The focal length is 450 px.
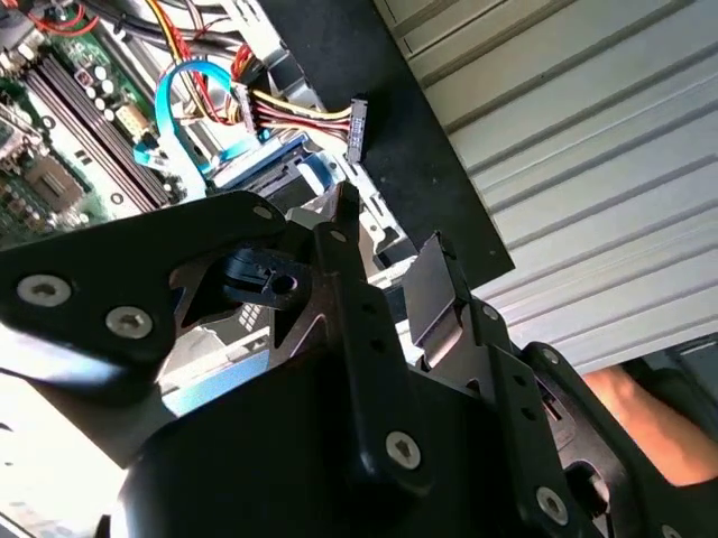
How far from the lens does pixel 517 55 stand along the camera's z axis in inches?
12.33

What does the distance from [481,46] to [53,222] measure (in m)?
0.387

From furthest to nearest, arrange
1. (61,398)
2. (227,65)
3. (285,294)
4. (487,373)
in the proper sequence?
1. (227,65)
2. (285,294)
3. (487,373)
4. (61,398)

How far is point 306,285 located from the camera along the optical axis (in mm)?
113

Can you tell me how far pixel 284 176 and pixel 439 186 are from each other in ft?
0.244

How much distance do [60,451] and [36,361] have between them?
1.3cm

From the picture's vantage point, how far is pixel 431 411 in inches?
3.19

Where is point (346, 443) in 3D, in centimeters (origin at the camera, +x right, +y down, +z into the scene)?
(-0.2, 2.7, 6.7)

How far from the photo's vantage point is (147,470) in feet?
0.185

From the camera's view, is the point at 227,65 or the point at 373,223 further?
the point at 227,65

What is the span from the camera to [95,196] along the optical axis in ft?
1.235

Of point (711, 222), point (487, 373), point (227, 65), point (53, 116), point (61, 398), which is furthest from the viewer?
point (711, 222)

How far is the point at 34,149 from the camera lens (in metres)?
0.355

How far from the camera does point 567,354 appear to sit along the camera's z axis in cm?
44.3

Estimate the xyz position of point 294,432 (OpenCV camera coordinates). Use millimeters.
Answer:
(-10, 26, 69)

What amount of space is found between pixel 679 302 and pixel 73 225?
1.817 ft

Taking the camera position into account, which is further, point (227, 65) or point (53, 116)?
point (53, 116)

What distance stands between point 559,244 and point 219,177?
296 mm

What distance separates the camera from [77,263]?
72 millimetres

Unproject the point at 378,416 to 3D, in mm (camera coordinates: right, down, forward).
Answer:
(3, 23, 68)

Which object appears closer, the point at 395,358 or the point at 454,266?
the point at 395,358

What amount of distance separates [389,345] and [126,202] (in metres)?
0.363

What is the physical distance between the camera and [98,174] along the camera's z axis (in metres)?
0.364
